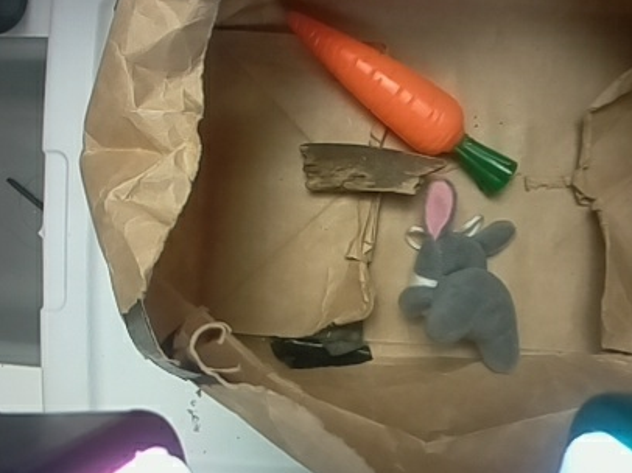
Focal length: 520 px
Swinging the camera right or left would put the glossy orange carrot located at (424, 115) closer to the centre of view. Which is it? right
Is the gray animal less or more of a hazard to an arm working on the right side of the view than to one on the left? more
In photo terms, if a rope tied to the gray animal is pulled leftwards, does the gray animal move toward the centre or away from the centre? toward the centre
